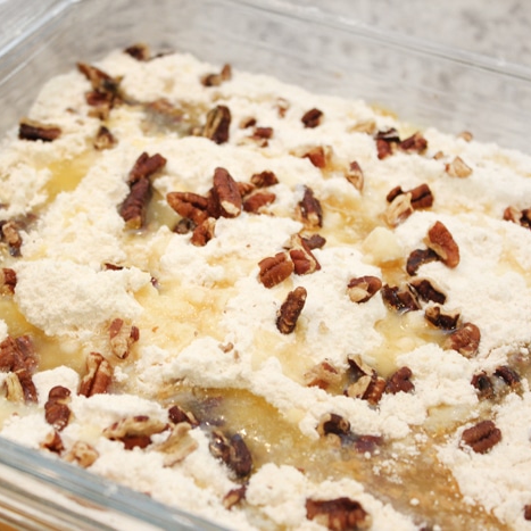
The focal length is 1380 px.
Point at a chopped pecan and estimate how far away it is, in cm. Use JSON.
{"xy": [134, 431], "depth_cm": 31.2}
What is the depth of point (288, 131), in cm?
40.8
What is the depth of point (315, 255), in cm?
36.0
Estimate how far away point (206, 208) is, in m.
0.377
